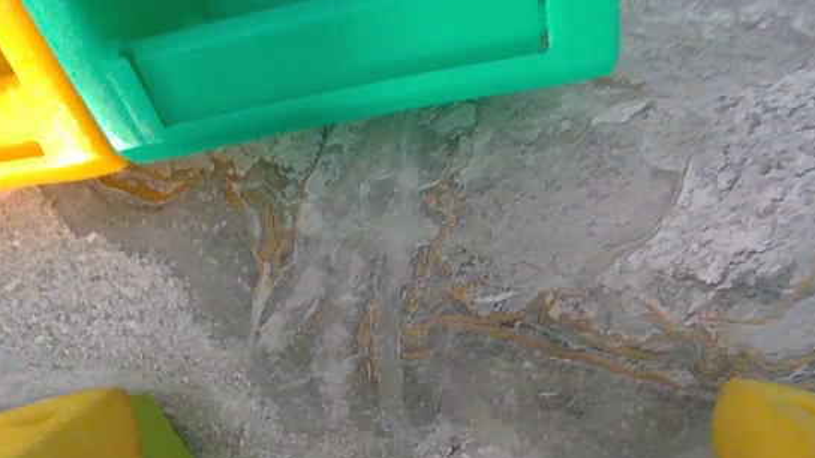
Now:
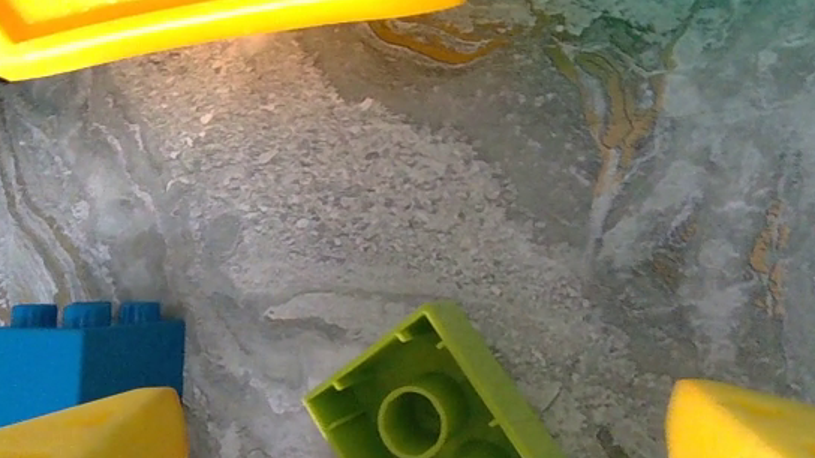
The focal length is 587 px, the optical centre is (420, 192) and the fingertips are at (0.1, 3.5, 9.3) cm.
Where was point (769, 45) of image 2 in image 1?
[366, 179]
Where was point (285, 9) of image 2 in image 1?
out of view
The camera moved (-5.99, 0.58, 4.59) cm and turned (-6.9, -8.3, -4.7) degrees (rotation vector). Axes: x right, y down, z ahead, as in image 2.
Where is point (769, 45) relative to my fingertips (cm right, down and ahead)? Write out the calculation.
In image 1: (366, 179)
Lens distortion: small
Without the rotation = (366, 179) rotated by (6.9, 8.3, 4.7) degrees = (455, 107)
Shift in x = 455 - 769 = -314 px
Pixels from centre = 455 - 420 = 35 px
Depth = (focal length × move right - pixels from centre × move ahead) / shift = (587 × (-5.99) - 35 × 4.59) / (-314) = (-3516.13 - 160.65) / (-314) = -3676.78 / (-314) = 11.7 cm
Right of the camera = (x - centre x) × depth / focal length = (769 - 420) × 11.7 / 587 = 7.0 cm
Down from the camera = (y - centre y) × depth / focal length = (45 - 192) × 11.7 / 587 = -2.9 cm
From the fingertips = (right, down, depth) - fingertips = (7.0, -2.9, 11.7) - (0.1, 3.5, 9.3) = (6.9, -6.4, 2.4) cm
If I closed now, would that point be between the fingertips? no
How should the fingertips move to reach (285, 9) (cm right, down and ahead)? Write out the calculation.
In image 1: out of view, so can't triangulate
Depth ≈ 11.5 cm
Right of the camera = (x - centre x) × depth / focal length = (285 - 420) × 11.5 / 587 = -2.6 cm
Down from the camera = (y - centre y) × depth / focal length = (9 - 192) × 11.5 / 587 = -3.6 cm
From the fingertips = (right, down, depth) - fingertips = (-2.6, -3.6, 11.5) - (0.1, 3.5, 9.3) = (-2.7, -7.1, 2.2) cm
If I closed now, would that point be between the fingertips? no
